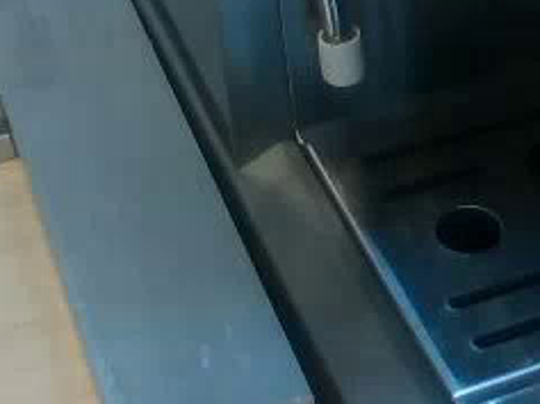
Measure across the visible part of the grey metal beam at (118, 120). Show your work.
Real span ≈ 5.1 cm
Edges: (16, 154), (176, 102)
Span in the image = √((176 − 16)² + (154 − 102)²) = 168 px
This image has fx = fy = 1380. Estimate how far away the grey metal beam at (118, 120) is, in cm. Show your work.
Depth = focal length × real span / span in the image = 1380 × 5.1 / 168 = 41.9 cm
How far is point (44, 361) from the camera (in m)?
0.429
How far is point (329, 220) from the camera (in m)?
0.395
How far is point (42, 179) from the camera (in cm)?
41.3
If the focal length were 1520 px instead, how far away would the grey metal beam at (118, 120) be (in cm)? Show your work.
Depth = focal length × real span / span in the image = 1520 × 5.1 / 168 = 46.1 cm
